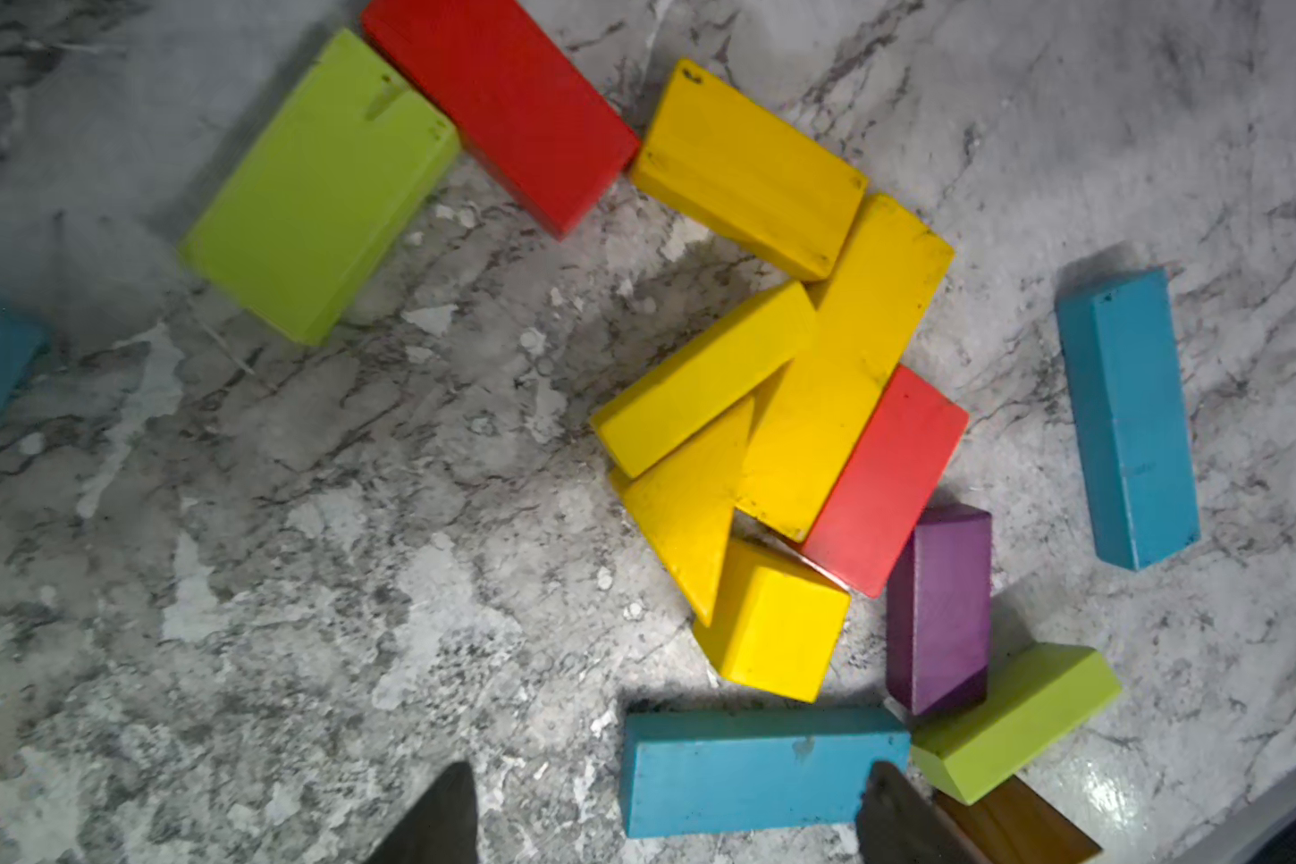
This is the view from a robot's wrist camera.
### Up or down in the image: which way must the yellow bar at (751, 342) move to reach the yellow block at (727, 163)? Return JSON.
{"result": "up"}

### Is the yellow bar under 30 mm wide? Return JSON.
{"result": true}

